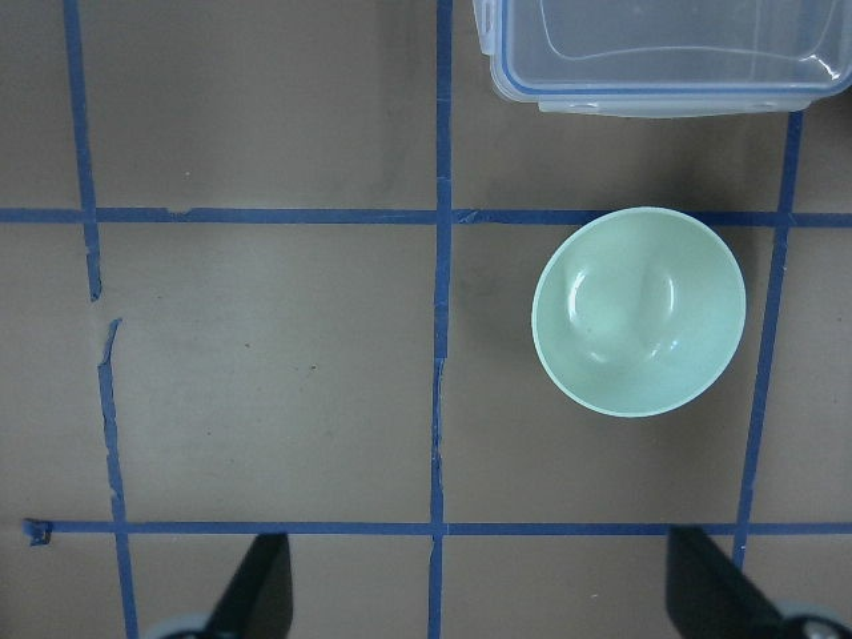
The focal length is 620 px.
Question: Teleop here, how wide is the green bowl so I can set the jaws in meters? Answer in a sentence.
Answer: In reality, the green bowl is 0.133 m wide.

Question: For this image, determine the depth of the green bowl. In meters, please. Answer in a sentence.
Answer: The estimated depth of the green bowl from the camera is 0.441 m.

